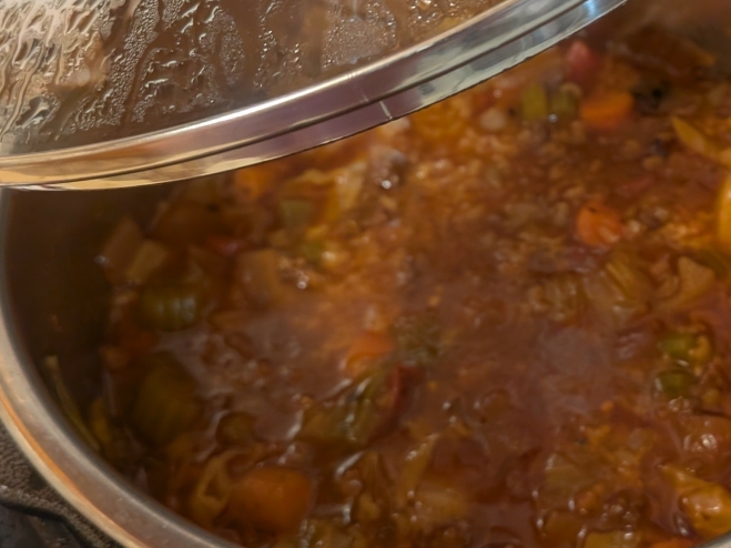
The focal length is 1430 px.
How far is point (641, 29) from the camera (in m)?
0.441
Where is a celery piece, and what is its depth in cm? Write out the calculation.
Location: (164, 403)
Endpoints: (159, 447), (172, 356)
Apparent span = √((172 − 159)² + (447 − 356)²) = 92 px
True span ≈ 2.4 cm
Depth = focal length × true span ÷ apparent span = 1430 × 2.4 ÷ 92 = 37.3 cm
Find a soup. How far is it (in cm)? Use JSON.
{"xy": [513, 327], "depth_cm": 38.6}
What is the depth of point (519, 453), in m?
0.359
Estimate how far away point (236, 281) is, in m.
0.405
